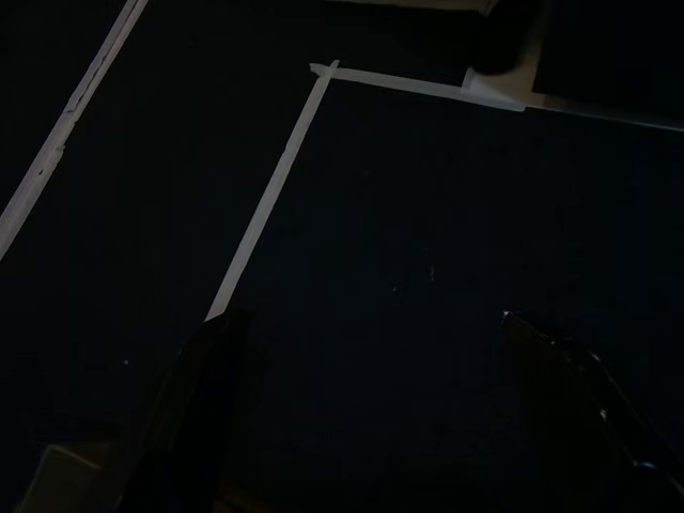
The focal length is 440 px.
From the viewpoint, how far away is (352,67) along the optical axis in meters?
0.904

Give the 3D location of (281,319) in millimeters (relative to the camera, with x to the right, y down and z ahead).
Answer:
(-109, 108, 745)

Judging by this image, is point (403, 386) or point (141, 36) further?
point (141, 36)

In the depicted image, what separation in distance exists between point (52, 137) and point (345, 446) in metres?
0.951

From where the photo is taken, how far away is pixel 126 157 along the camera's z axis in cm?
94.2

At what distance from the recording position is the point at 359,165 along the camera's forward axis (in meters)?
0.822

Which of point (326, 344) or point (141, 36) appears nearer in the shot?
point (326, 344)

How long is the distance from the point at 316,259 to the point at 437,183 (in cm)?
25.4

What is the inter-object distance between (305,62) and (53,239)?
647mm

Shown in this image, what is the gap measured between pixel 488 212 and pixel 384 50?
16.53 inches

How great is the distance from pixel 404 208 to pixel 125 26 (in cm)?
88.1

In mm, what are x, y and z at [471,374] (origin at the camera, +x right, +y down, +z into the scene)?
(190, 180, 657)

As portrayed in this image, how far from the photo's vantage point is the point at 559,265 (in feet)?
2.260

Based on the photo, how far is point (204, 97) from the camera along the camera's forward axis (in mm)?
954

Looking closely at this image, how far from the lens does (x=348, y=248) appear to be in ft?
2.516

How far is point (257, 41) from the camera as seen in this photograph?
98.2 centimetres

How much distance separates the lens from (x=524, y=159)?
76.4 centimetres

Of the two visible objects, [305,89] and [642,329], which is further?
[305,89]

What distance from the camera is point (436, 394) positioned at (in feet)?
2.145

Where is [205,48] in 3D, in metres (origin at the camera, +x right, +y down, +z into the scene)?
(-0.324, -0.480, 1.006)

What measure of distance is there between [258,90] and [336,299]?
1.641ft
